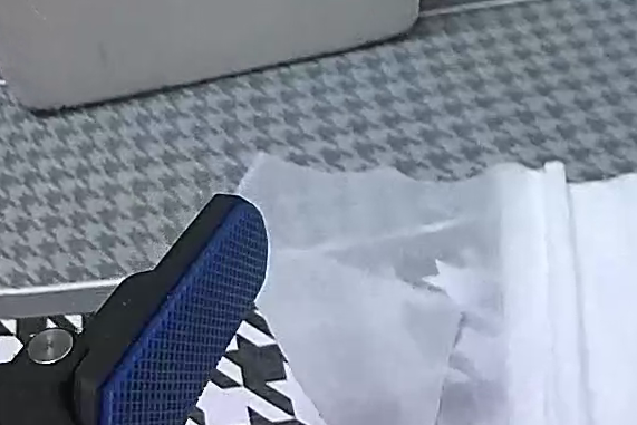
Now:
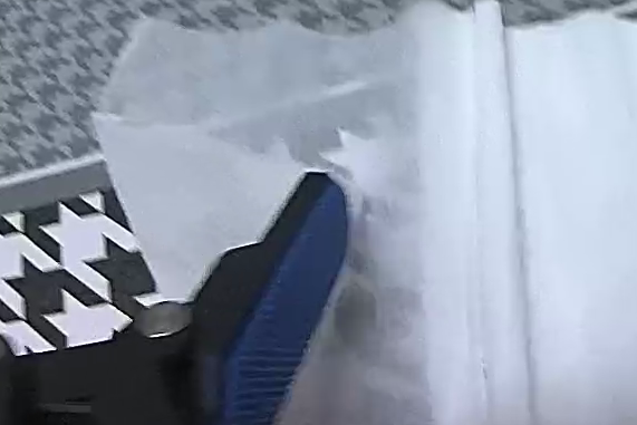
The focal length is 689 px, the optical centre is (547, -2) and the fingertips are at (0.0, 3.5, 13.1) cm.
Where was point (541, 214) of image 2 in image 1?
[597, 331]
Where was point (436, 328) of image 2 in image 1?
[519, 413]
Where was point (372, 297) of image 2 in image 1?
[468, 388]
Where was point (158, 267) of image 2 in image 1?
[290, 359]
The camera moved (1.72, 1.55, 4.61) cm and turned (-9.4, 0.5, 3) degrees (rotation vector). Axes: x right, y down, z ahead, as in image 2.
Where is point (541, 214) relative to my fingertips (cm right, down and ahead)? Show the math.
Match in image 1: (597, 331)
Lens distortion: too large to triangulate
Depth by eye ≈ 13.9 cm
Right of the camera = (x - centre x) · depth / focal length = (541 - 547) · 13.9 / 689 = -0.1 cm
Down from the camera = (y - centre y) · depth / focal length = (214 - (-2)) · 13.9 / 689 = 4.4 cm
Offset = (right, down, depth) - fingertips = (-0.1, 4.4, 13.9) - (0.0, 3.5, 13.1) = (-0.1, 0.9, 0.8) cm
If I closed now, would that point be between the fingertips? maybe
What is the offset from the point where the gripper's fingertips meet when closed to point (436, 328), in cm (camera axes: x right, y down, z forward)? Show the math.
Match in image 1: (519, 413)
Lens distortion: too large to triangulate
Depth by eye ≈ 11.9 cm
Right of the camera ≈ -2.1 cm
Down from the camera ≈ 6.3 cm
Offset = (right, down, depth) - fingertips = (-2.1, 6.3, 11.9) - (0.0, 3.5, 13.1) = (-2.1, 2.8, -1.2) cm
If I closed now, would that point be between the fingertips? no
